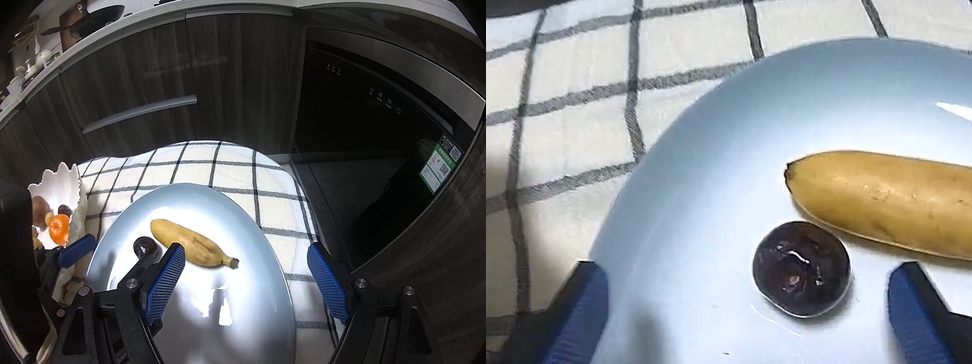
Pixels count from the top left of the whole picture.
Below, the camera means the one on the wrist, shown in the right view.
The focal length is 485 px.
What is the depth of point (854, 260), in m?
0.16
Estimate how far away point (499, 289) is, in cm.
16.7
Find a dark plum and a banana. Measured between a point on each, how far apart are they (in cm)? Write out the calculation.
Dark plum: pixel (801, 268), depth ≈ 13.6 cm
Banana: pixel (927, 207), depth ≈ 14.0 cm
Offset in the image plane ≈ 4.2 cm
Depth offset = 14.0 - 13.6 = 0.4 cm
Distance = sqrt(offset in the image plane^2 + depth offset^2) = sqrt(4.2^2 + 0.4^2) = 4.2 cm
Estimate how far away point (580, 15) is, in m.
0.26
